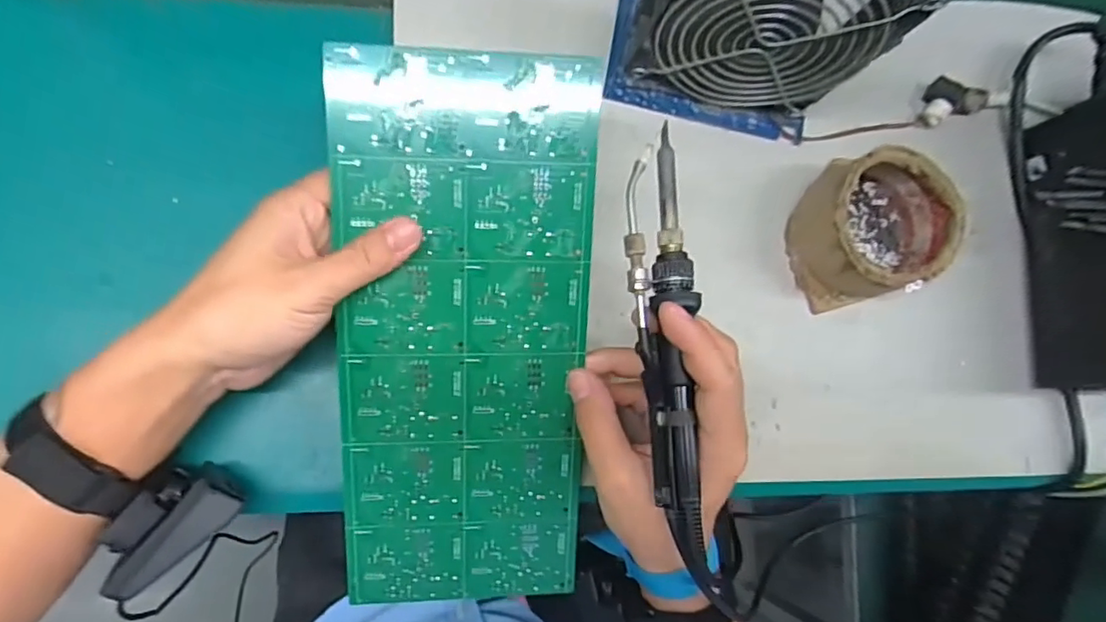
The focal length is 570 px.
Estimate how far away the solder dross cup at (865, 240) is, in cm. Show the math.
Edges: (784, 250), (960, 196)
Real span ≈ 11.5 cm
Apparent span = √((960 − 784)² + (250 − 196)²) = 184 px
Depth = focal length × real span ÷ apparent span = 570 × 11.5 ÷ 184 = 35.6 cm
